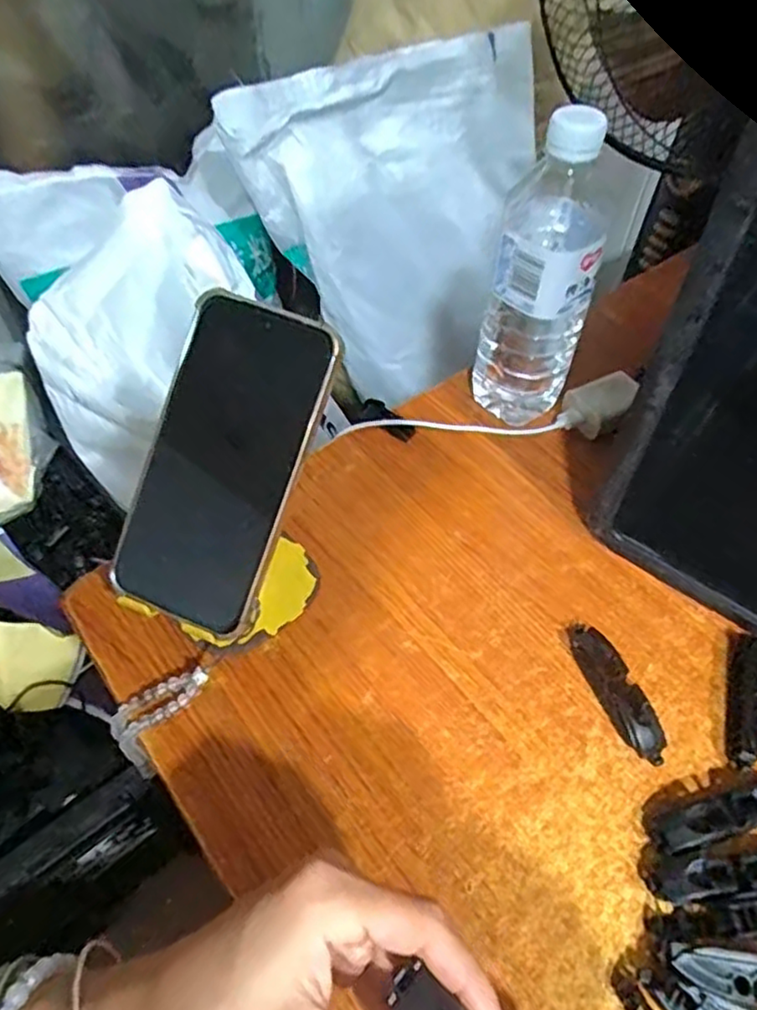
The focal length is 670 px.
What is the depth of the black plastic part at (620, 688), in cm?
38.1
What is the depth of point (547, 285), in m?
0.42
